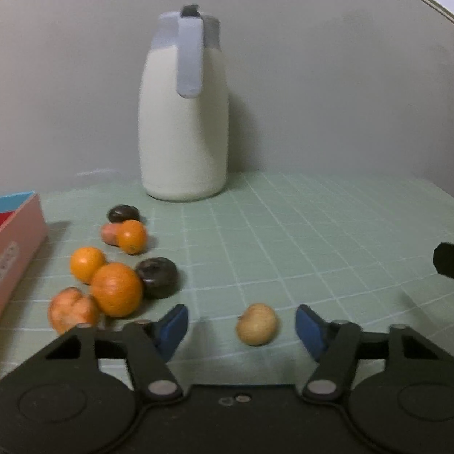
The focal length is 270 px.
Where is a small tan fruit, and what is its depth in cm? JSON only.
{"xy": [257, 324], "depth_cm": 15.8}
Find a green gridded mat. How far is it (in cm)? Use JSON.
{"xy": [323, 236], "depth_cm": 30.1}
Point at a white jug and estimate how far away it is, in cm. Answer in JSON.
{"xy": [185, 123], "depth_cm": 30.2}
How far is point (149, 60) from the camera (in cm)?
27.6
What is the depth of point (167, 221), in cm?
31.1
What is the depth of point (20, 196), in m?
0.23
